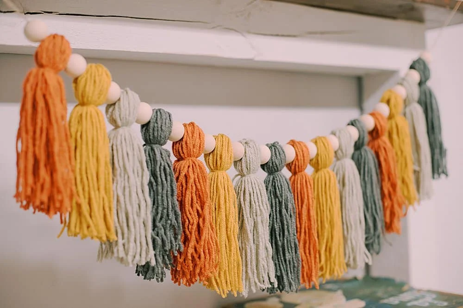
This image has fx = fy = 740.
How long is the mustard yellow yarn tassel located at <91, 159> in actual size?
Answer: 130 mm.
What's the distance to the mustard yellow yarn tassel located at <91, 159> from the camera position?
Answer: 546 mm.
